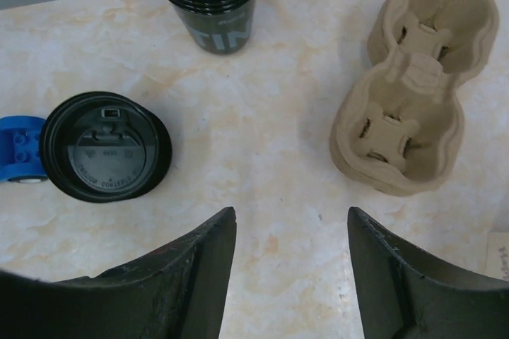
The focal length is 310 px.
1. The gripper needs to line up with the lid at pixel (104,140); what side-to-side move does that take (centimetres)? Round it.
16 centimetres left
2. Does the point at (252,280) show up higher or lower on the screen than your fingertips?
Lower
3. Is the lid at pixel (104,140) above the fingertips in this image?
Yes
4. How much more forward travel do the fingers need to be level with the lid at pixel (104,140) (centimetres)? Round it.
11 centimetres
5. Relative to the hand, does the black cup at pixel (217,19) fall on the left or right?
Left
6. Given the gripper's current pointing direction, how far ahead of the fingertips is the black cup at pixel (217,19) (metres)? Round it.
0.18 metres
